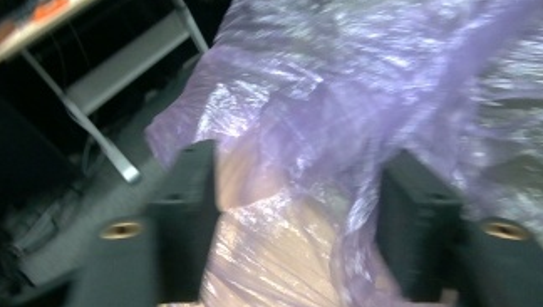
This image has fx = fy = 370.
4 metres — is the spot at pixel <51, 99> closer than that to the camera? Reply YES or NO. YES
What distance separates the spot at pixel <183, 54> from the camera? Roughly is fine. around 2.3 metres
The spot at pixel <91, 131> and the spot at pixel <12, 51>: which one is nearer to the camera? the spot at pixel <12, 51>
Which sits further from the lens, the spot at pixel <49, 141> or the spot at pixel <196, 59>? the spot at pixel <196, 59>
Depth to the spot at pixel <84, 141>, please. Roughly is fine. around 1.9 metres
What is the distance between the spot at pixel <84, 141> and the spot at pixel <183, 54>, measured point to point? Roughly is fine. around 0.8 metres
